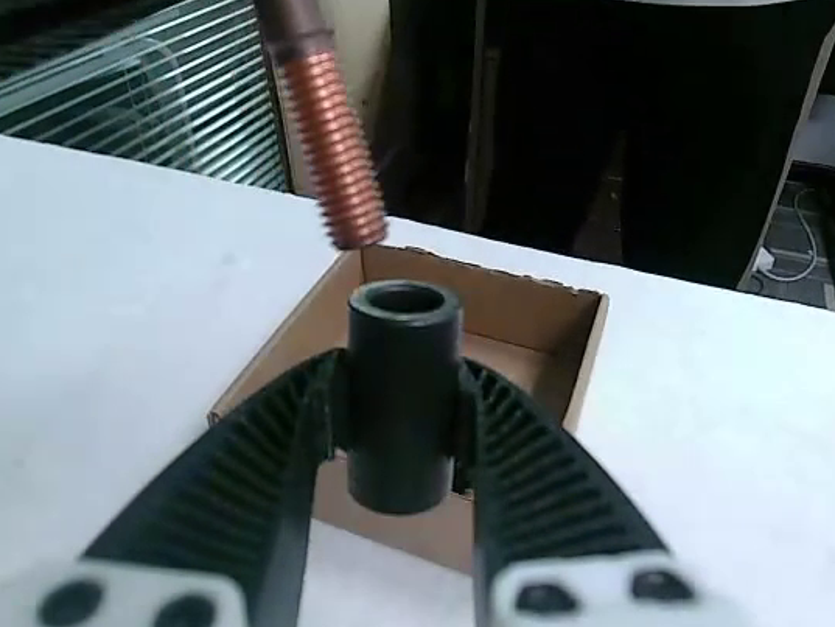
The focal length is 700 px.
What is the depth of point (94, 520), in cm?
32.5
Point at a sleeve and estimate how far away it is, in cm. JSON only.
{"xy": [405, 394], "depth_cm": 12.5}
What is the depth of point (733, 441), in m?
0.366
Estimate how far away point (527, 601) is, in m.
0.075
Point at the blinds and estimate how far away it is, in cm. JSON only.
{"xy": [199, 67], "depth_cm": 104.0}
